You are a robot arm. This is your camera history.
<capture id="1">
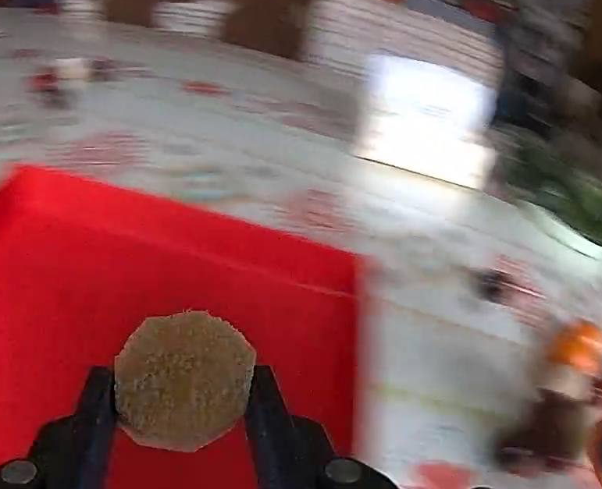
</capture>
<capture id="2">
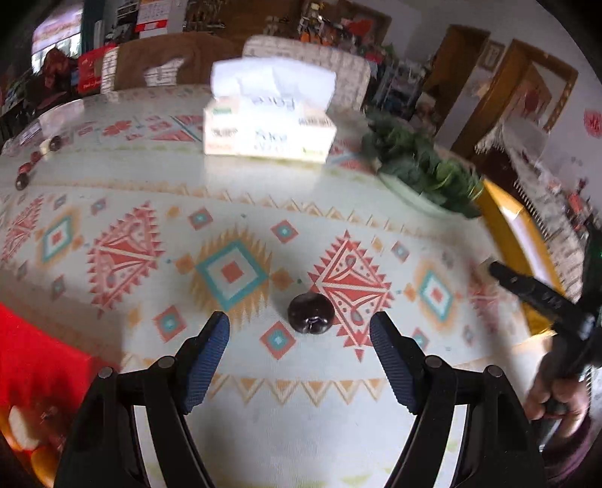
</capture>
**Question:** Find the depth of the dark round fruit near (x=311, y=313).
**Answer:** 5.2 inches.

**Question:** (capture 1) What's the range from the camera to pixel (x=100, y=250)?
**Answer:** 10.9 inches.

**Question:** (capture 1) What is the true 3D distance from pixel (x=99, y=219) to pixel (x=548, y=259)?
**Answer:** 17.0 inches.

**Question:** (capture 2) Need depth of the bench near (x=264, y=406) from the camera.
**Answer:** 4.5 inches.

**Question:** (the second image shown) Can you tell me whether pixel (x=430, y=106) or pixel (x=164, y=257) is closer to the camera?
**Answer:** Pixel (x=164, y=257).

